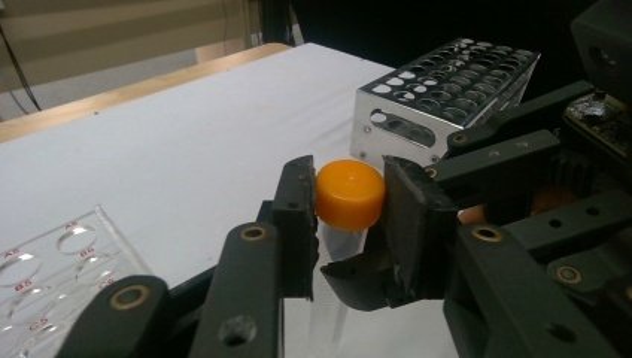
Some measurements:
How far off is point (286,246) from whoever took this picture in cm?
About 7.9 cm
How much distance separates the camera from the orange cap at (351,193) in cm?
About 9.9 cm
For the log: distance between point (243,163) and the orange cap at (351,193) in cm?
About 24.3 cm
Is point (588,32) nearer to the point the photo was taken from than point (227,193)? Return a boolean.
True
